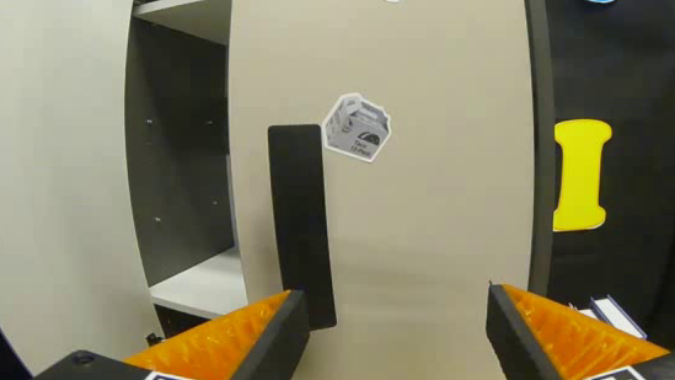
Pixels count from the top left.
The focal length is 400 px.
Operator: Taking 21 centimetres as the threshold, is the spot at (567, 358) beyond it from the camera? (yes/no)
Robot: No.
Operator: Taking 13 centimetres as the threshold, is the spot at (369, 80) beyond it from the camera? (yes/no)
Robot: Yes.
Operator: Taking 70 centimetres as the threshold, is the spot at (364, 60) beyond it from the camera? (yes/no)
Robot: No.
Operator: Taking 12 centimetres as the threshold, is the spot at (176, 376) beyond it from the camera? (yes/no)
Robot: No.
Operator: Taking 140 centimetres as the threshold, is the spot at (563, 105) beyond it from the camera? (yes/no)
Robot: No.
